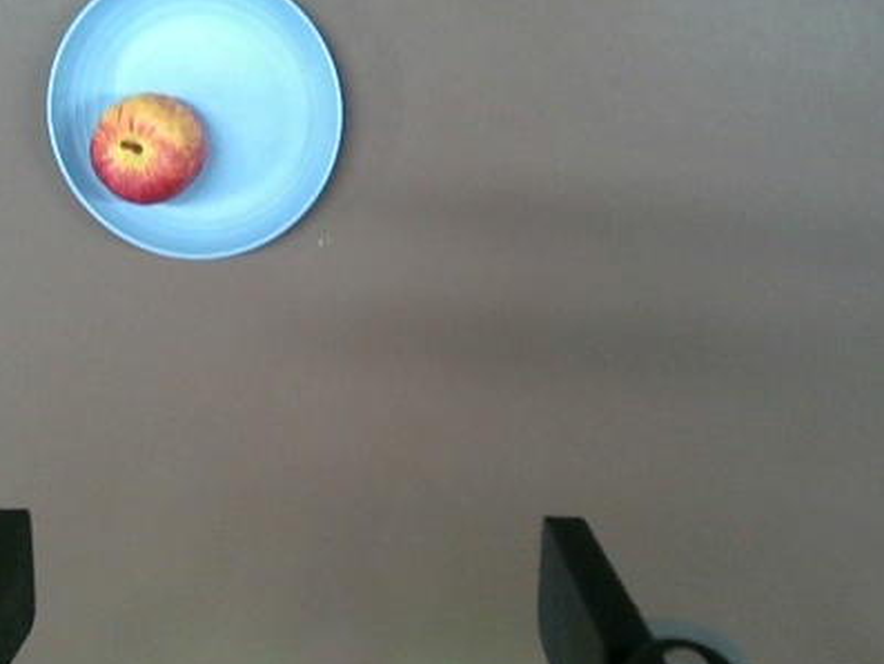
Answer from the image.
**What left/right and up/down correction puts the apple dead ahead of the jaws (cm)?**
11.4cm left, 9.0cm up.

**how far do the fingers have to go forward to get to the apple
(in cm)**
39.6cm.

